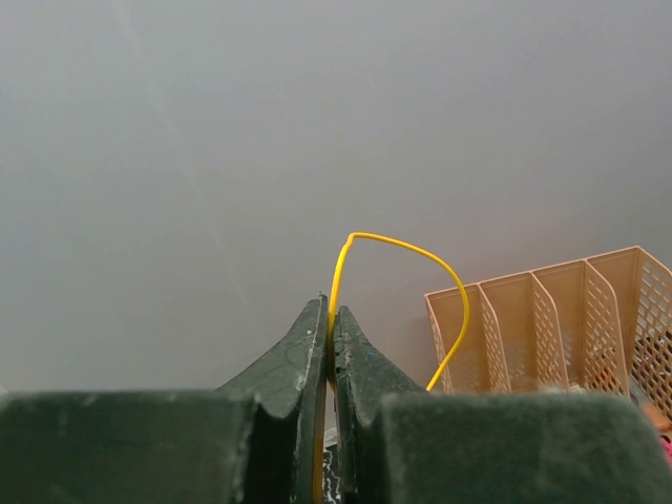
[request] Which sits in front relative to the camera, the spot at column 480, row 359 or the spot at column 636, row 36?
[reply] The spot at column 636, row 36.
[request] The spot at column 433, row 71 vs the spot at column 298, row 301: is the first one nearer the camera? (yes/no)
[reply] Yes.
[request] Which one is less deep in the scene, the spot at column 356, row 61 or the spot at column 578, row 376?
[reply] The spot at column 356, row 61.
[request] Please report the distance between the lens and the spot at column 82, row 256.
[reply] Around 0.617 m.
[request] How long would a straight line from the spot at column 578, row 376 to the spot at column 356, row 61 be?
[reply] Around 0.640 m.
